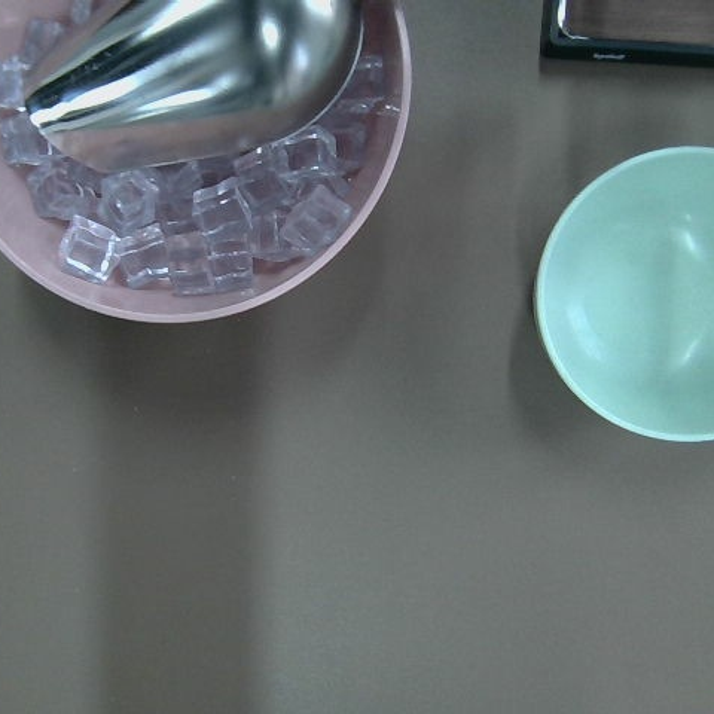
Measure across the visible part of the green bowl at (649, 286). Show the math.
Real span ≈ 13.1 cm
Edges: (649, 153), (649, 436)
Apparent span = 436 − 153 = 283 px
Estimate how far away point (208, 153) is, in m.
0.31
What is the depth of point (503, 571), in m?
0.38
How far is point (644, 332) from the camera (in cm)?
36.6
